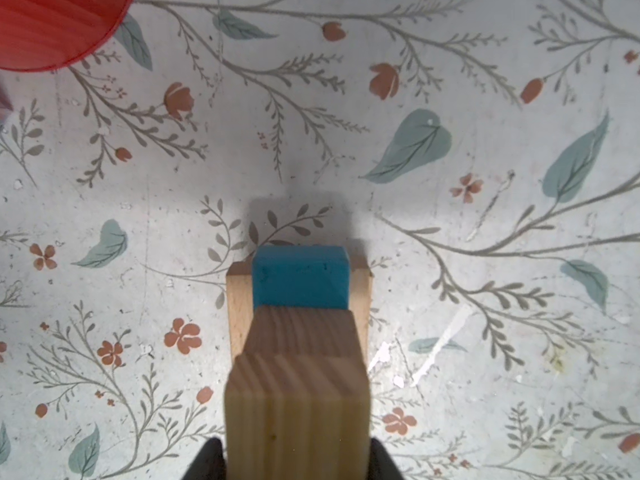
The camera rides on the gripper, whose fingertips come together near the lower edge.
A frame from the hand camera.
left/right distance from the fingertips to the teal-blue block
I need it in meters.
0.003 meters to the right
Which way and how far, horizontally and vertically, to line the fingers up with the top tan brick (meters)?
0.002 meters to the right, 0.023 meters up
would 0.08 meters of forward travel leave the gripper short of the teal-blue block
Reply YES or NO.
NO
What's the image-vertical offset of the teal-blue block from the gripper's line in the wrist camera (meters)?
0.029 meters up
